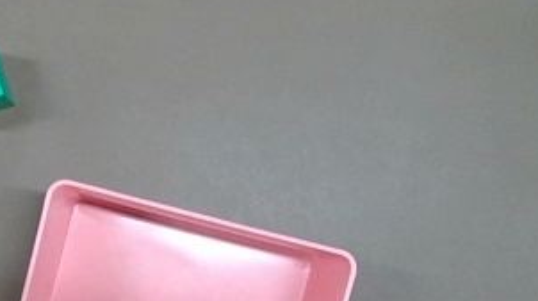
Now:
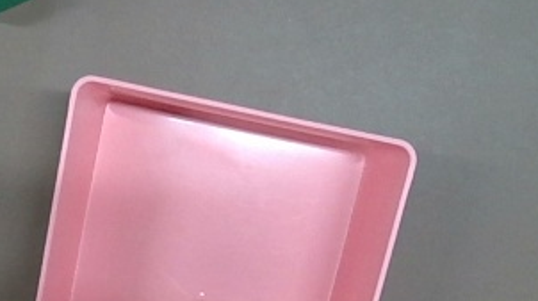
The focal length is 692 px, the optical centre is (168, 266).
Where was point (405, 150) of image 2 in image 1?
[346, 259]
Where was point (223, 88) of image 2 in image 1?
[183, 195]
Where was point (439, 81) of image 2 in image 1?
[375, 199]
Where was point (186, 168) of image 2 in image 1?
[146, 267]
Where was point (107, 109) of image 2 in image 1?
[75, 210]
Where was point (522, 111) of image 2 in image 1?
[448, 229]
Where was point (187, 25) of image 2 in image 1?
[153, 139]
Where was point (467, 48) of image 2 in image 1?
[400, 172]
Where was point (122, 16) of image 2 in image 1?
[93, 127]
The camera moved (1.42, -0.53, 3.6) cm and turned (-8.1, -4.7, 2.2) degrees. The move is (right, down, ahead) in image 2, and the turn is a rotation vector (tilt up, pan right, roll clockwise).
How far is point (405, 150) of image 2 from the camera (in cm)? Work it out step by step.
In image 1: (346, 259)
Lens distortion: small
Without the rotation = (346, 259) rotated by (8.1, 4.7, -2.2) degrees = (408, 151)
Disparity in x = 408 − 405 = 3 px, too small to triangulate
Estimated depth ≈ 46.9 cm
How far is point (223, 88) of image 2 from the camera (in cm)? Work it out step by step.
In image 1: (183, 195)
Lens distortion: small
Without the rotation = (183, 195) rotated by (8.1, 4.7, -2.2) degrees = (236, 92)
Disparity in x = 236 − 223 = 13 px
Pixels from centre = 236 − 168 = 68 px
Depth = (focal length × move right − pixels from centre × move ahead) ÷ disparity = (692 × 1.42 − 68 × 3.6) ÷ 13 = (982.64 − 244.8) ÷ 13 = 737.84 ÷ 13 = 56.8 cm
